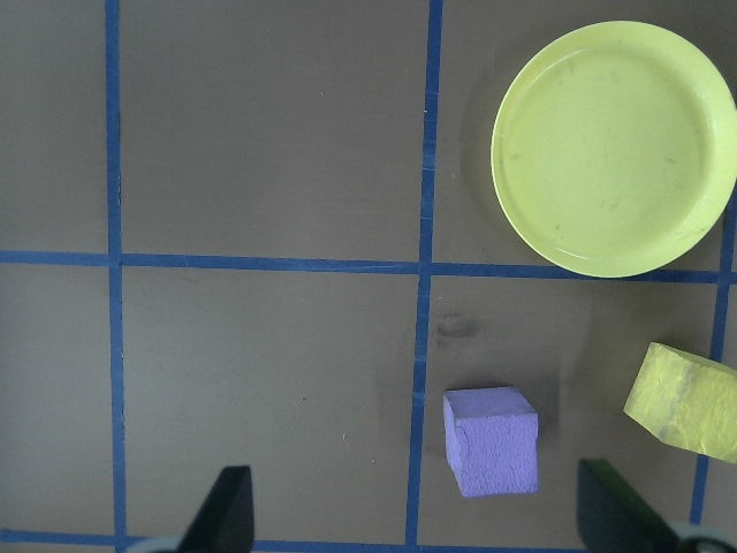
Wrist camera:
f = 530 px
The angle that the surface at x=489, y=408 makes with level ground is 90 degrees.
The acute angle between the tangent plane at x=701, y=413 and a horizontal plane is 1 degree.
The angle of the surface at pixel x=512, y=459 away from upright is 89 degrees.
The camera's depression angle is 83 degrees.
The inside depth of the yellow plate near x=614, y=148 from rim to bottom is 1.4 cm.
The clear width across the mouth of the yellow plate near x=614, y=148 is 17.5 cm.
